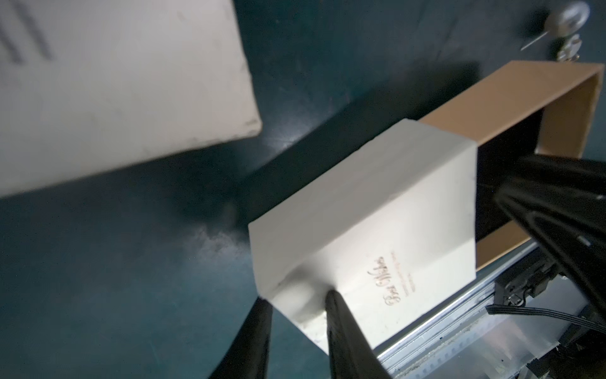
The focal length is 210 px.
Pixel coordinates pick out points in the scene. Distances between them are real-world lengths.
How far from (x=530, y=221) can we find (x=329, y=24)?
0.413 feet

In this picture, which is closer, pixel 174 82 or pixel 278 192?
pixel 174 82

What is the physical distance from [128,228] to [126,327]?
0.062 metres

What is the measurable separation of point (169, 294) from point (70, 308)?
0.041 meters

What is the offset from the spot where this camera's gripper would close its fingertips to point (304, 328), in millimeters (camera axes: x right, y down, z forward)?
(2, 11, 2)

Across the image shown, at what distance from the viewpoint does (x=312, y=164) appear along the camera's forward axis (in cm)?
10.6

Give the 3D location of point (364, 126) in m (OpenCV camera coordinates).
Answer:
(0.032, -0.028, 0.105)

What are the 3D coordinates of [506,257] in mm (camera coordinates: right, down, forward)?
(207, 67, 212)

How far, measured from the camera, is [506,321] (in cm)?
28.7

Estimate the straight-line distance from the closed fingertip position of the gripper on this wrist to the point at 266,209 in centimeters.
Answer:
4.5

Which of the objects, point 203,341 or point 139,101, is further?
point 203,341

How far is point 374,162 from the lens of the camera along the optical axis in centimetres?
9.9

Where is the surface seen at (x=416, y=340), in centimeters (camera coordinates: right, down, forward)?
(12.1, 15.2, 22.1)

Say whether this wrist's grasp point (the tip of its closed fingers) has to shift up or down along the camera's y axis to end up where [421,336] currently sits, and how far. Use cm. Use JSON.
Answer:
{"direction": "down", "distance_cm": 9.7}

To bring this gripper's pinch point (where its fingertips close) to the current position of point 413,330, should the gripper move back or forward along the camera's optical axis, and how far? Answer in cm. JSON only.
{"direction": "forward", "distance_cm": 11.6}

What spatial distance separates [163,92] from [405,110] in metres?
0.105

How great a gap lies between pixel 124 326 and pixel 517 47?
25.0cm

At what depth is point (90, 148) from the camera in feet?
0.232

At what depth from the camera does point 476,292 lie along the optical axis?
0.221 meters

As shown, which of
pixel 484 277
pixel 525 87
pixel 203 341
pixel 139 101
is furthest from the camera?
pixel 484 277

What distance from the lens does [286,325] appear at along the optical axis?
14.6cm

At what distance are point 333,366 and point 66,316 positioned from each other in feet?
0.412

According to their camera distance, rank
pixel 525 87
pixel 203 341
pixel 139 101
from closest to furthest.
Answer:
pixel 139 101, pixel 525 87, pixel 203 341

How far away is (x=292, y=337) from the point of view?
155mm

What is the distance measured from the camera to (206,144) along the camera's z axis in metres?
0.085

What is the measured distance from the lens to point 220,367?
58 millimetres

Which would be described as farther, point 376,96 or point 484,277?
point 484,277
